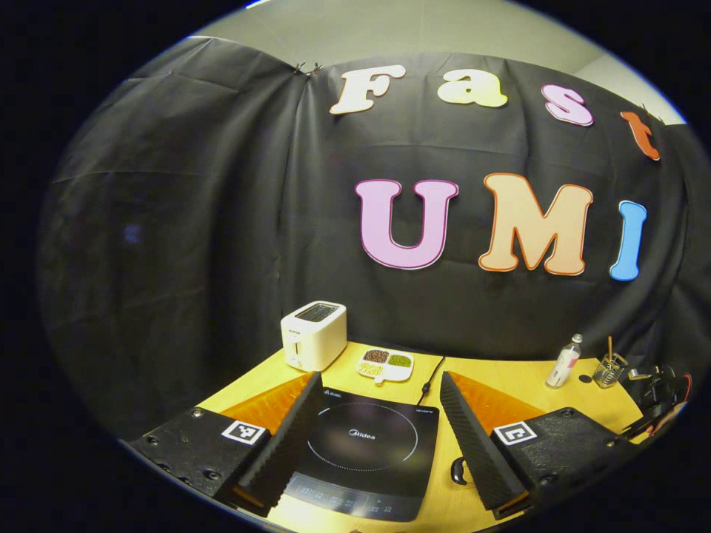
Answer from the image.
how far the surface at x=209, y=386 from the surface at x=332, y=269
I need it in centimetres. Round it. Looks like 64 centimetres.
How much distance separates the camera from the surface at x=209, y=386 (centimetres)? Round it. Roughly 58 centimetres from the viewpoint.
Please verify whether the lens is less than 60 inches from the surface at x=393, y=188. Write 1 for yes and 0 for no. 1
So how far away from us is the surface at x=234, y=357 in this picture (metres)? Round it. Its depth is about 0.69 metres.
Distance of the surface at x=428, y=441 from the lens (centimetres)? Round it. 30 centimetres or so.
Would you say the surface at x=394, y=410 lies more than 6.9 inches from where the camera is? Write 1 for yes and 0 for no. 1
